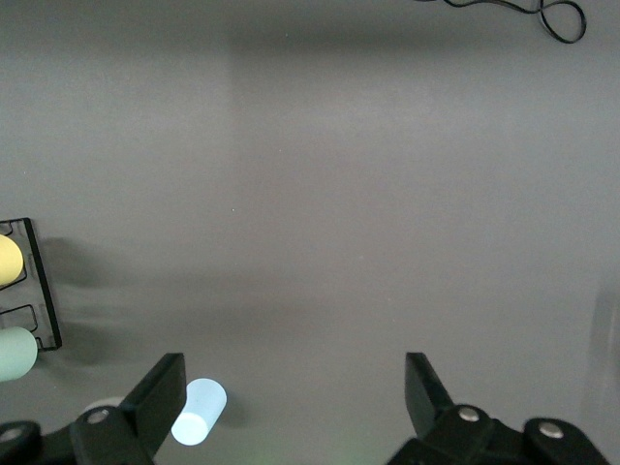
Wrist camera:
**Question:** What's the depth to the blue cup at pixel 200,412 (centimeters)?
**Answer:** ~57.7 cm.

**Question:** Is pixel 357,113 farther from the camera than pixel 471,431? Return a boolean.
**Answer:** True

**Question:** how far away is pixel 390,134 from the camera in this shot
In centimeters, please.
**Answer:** ~56.8 cm.

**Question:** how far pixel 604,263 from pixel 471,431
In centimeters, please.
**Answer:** ~66.9 cm.

